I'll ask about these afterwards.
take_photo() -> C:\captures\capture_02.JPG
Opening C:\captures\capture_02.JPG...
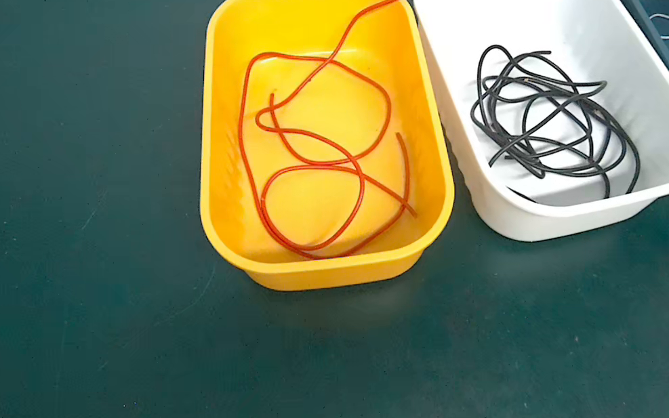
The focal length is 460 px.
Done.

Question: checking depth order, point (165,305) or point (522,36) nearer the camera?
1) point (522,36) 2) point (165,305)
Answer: 2)

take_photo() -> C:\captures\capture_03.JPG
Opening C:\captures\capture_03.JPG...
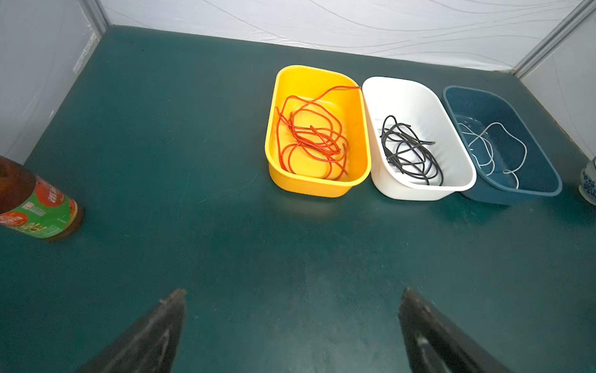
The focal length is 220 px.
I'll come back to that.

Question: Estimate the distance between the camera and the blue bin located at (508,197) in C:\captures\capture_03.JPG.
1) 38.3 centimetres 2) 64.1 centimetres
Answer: 1)

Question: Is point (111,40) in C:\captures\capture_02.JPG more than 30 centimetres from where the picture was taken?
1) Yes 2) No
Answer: 1)

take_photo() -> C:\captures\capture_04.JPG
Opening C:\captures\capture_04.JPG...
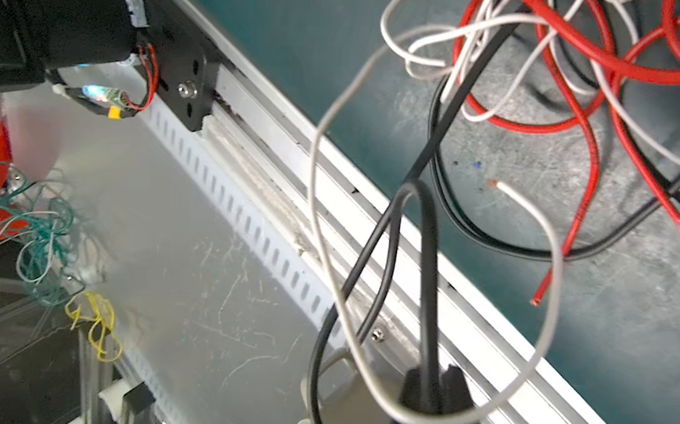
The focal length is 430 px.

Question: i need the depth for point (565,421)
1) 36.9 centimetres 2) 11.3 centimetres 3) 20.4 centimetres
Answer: 3)

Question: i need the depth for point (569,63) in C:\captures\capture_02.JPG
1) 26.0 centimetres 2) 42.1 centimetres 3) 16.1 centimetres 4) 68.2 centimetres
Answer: 2)

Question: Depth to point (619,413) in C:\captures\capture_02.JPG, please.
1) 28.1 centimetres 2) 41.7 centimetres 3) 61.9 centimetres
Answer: 1)

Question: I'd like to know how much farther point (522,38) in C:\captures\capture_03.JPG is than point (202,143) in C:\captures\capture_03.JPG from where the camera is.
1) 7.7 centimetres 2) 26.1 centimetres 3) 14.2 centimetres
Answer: 2)

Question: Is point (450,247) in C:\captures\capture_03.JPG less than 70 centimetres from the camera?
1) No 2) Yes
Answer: 2)

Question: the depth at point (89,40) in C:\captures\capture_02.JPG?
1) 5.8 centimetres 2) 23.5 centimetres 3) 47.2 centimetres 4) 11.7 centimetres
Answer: 3)

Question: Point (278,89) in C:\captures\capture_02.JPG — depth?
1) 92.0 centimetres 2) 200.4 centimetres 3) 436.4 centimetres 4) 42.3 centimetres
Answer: 4)

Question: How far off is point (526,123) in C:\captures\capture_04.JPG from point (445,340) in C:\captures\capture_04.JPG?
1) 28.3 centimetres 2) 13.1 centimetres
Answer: 2)

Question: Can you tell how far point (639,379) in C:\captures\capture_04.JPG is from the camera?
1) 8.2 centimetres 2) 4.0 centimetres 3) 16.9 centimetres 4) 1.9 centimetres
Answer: 3)

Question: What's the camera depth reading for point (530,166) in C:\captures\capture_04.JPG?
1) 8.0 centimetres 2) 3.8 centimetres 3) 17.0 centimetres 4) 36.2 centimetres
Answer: 3)

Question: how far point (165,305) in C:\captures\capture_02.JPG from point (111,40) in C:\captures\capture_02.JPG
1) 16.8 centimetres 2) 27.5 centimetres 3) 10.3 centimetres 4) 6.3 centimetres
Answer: 2)

